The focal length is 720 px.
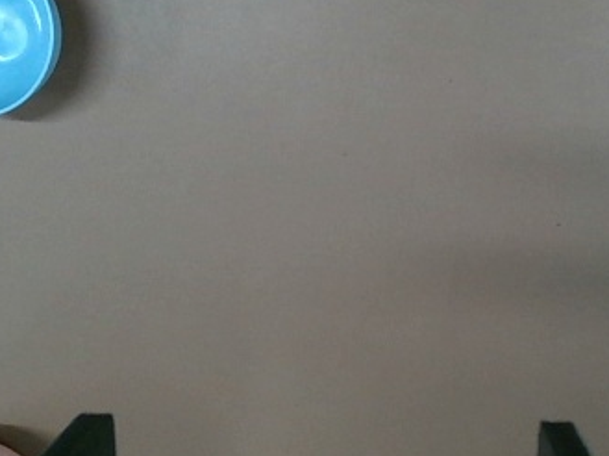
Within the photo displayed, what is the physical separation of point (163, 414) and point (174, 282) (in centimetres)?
12.4

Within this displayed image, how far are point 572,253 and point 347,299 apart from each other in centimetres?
19.8

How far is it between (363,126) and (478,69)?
0.105 meters

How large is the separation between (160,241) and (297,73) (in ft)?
0.615

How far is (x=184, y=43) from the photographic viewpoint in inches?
23.40

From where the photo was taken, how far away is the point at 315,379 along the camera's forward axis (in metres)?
0.647

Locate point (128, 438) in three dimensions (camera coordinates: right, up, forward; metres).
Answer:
(-0.158, -0.190, 0.679)

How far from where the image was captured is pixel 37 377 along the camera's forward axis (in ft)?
2.214

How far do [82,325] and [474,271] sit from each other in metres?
0.348

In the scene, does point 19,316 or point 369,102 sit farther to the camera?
point 19,316

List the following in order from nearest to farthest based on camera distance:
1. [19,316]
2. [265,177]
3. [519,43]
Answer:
[519,43]
[265,177]
[19,316]

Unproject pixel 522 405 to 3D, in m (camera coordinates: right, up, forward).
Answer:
(0.195, -0.157, 0.631)

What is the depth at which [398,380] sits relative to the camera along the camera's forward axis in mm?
638

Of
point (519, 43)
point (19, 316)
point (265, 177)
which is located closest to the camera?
point (519, 43)

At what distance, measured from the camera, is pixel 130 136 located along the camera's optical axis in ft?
2.023

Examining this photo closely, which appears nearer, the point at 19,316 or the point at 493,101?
the point at 493,101

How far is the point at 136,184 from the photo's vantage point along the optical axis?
0.625 meters

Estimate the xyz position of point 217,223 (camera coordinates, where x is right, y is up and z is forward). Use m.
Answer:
(-0.073, 0.005, 0.625)

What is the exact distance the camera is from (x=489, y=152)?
58.6 centimetres

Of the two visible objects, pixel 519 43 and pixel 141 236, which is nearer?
pixel 519 43

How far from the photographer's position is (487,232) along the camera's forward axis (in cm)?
60.1

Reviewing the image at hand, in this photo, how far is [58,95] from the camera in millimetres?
615

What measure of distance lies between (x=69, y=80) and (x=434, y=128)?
30.6cm
